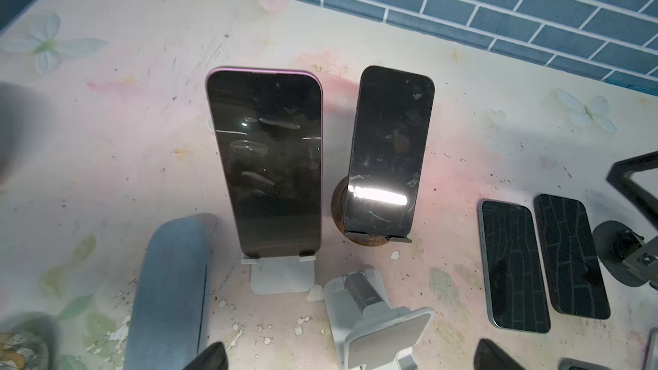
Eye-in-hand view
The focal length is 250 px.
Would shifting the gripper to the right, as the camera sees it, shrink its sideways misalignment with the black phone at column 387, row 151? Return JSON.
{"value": "yes"}
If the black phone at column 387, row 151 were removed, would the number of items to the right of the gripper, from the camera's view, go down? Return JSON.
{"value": "yes"}
